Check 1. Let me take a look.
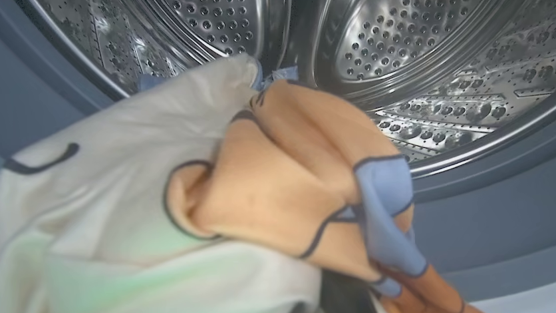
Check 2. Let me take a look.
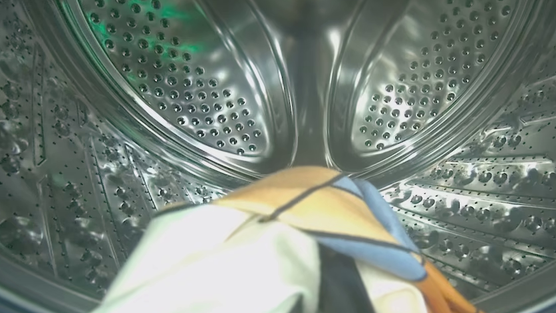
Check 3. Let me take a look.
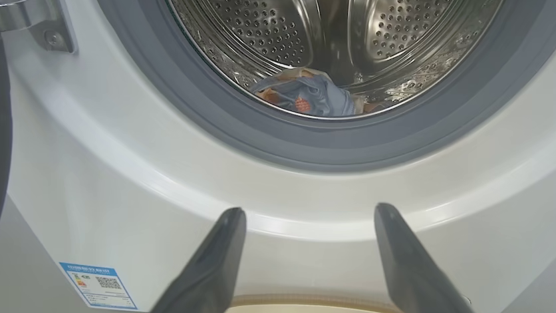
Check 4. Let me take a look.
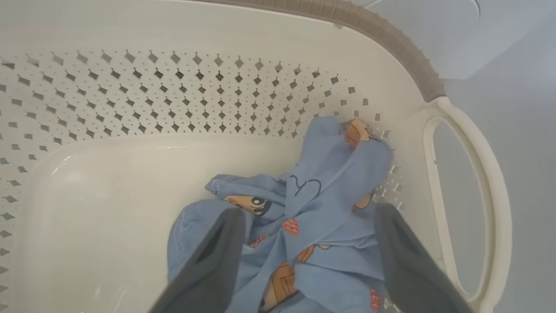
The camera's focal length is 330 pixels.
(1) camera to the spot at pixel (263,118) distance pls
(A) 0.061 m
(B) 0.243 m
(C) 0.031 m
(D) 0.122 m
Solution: (B)
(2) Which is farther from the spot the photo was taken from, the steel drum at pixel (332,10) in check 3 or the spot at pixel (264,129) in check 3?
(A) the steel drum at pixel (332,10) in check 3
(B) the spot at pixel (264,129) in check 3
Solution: (A)
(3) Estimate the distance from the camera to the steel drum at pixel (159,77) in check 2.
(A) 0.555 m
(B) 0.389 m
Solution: (B)
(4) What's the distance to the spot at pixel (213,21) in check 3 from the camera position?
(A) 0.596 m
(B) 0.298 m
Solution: (A)
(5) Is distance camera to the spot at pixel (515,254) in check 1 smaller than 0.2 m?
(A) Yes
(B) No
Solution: (A)
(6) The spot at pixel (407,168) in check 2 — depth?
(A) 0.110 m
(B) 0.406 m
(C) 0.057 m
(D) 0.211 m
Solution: (B)
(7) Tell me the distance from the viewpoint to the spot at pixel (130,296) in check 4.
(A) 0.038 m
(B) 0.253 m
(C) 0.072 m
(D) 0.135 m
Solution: (B)
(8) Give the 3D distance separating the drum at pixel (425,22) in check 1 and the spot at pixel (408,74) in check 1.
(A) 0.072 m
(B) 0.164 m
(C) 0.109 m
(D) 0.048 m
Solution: (A)
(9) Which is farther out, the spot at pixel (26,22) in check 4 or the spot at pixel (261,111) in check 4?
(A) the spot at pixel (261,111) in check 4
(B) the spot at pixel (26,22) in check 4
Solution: (A)
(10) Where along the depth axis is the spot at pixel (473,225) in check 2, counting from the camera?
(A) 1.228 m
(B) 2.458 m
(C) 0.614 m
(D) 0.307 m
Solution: (D)
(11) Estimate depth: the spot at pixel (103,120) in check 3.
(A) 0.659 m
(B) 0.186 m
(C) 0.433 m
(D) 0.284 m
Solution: (D)
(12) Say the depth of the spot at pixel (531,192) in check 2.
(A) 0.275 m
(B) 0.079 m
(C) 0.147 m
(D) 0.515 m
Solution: (A)
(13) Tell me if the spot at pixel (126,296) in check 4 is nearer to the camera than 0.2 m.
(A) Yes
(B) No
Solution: (B)
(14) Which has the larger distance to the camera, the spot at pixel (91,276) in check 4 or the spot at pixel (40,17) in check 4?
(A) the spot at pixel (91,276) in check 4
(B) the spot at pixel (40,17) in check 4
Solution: (A)
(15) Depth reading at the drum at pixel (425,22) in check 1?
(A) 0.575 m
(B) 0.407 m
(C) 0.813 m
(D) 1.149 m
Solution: (B)
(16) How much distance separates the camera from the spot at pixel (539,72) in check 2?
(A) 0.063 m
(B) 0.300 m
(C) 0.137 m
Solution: (B)
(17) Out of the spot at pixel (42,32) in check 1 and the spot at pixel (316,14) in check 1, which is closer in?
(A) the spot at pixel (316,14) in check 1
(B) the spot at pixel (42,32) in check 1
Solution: (B)
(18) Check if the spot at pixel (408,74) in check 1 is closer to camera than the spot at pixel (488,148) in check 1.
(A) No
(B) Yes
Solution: (A)
